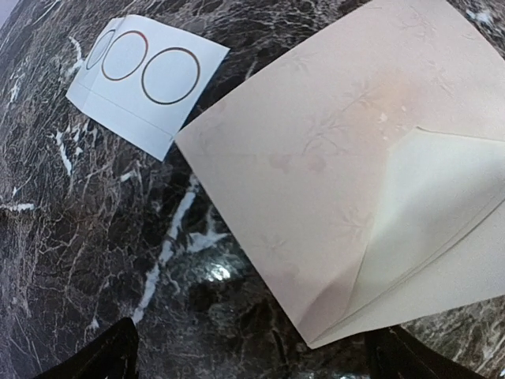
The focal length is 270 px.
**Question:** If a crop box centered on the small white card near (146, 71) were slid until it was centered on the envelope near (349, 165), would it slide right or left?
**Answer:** right

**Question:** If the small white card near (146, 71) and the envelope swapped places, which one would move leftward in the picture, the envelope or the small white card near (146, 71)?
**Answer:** the envelope

